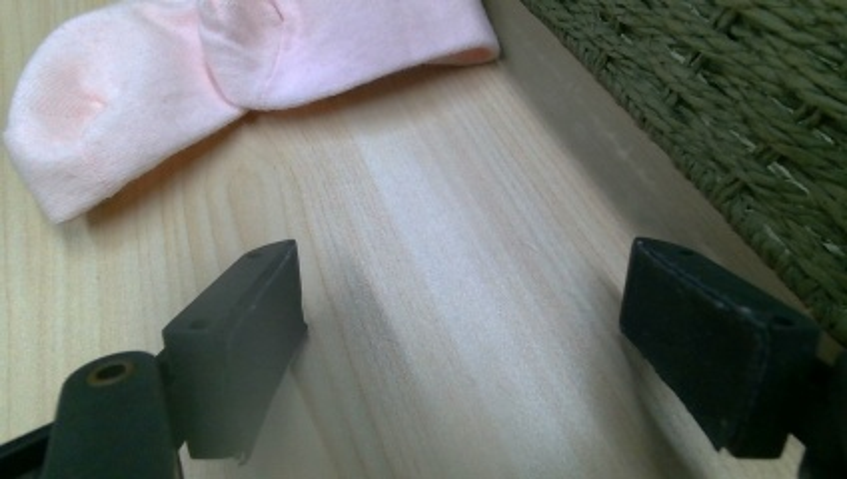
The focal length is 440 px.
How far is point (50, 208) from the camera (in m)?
0.11
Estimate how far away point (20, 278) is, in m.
0.11
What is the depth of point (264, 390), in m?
0.07
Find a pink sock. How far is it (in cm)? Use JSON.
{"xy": [294, 50], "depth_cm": 13.1}
